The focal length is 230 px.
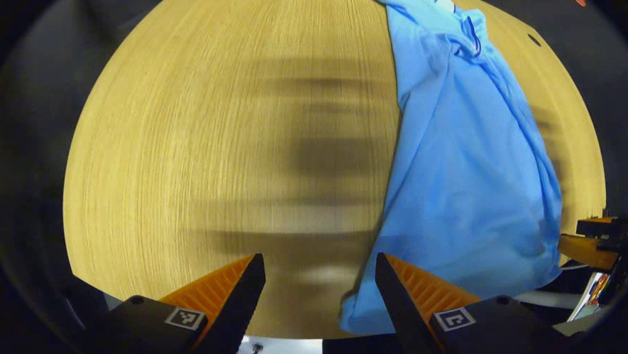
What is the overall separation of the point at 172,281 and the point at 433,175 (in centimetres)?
30.5

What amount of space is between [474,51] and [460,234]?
0.310 meters

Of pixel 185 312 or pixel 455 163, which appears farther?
pixel 455 163

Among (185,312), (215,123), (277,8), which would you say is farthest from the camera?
(277,8)

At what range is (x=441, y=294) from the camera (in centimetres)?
8.9

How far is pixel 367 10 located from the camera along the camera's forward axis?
263mm

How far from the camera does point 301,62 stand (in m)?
0.239

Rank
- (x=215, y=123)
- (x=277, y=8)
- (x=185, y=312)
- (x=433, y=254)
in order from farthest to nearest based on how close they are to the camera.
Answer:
(x=277, y=8)
(x=215, y=123)
(x=433, y=254)
(x=185, y=312)

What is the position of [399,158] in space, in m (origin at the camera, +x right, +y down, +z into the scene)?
(0.083, -0.020, 0.209)

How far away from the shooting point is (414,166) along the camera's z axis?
205mm

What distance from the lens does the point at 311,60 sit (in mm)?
240

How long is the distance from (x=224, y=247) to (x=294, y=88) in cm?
20.1

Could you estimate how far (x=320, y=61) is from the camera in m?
0.240

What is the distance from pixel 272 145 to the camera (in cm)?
21.9

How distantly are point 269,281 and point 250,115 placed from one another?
0.628 feet

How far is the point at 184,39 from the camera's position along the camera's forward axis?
0.817ft

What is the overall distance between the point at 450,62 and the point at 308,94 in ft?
0.673

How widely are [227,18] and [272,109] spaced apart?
228 mm

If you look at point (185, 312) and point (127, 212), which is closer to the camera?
point (185, 312)

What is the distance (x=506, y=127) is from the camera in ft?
0.688

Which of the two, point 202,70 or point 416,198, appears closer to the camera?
point 416,198

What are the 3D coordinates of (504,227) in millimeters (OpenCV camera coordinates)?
(215, 66, 185)

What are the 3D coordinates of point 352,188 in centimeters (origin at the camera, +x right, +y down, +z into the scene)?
(3.6, 1.3, 21.3)
